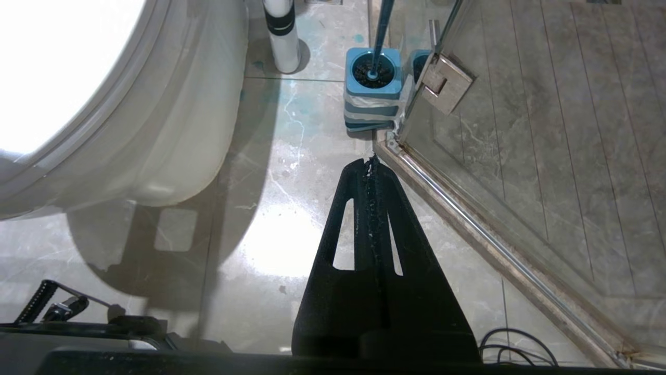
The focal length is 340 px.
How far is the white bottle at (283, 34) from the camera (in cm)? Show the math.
Actual span ≈ 5.3 cm
Opposite edges: (270, 37), (296, 33)
Span in the image = √((296 - 270)² + (37 - 33)²) = 26 px
Depth = focal length × actual span / span in the image = 340 × 5.3 / 26 = 69.3 cm
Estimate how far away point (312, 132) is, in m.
0.735
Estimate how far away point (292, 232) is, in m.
0.668
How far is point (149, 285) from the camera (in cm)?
64.0
